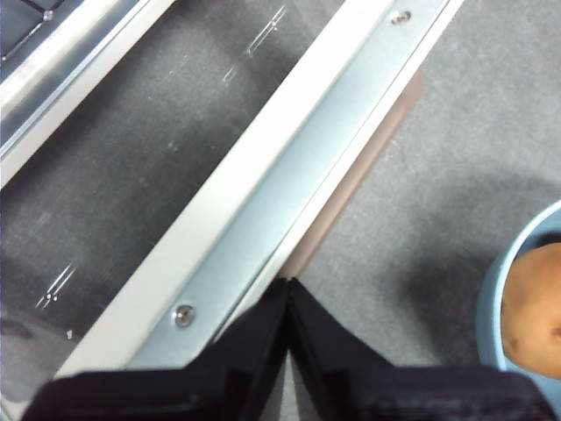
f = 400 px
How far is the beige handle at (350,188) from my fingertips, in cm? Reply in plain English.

Looks like 5.0 cm.

